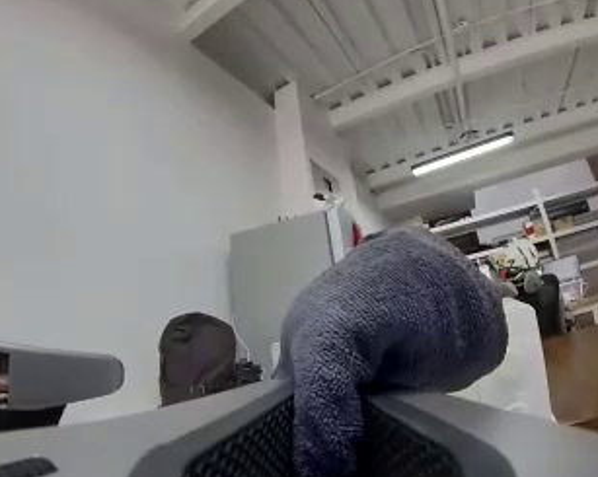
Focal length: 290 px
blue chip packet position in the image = No blue chip packet in this image
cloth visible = Yes
